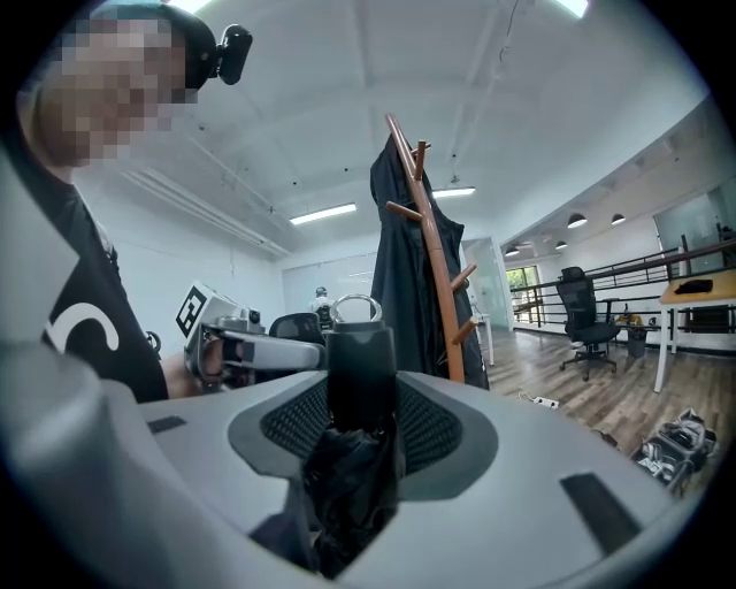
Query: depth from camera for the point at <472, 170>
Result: 2913 mm
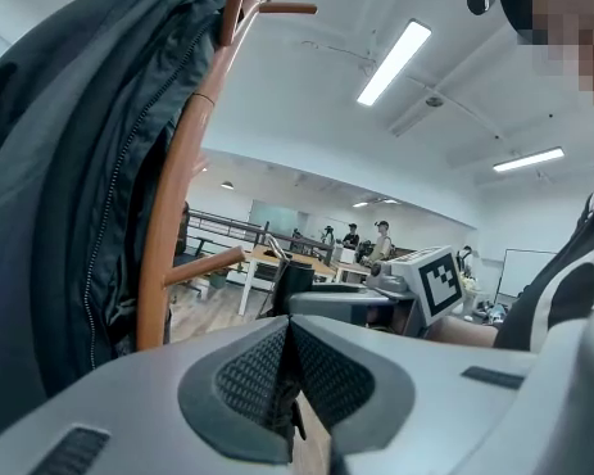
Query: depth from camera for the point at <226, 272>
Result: 2932 mm
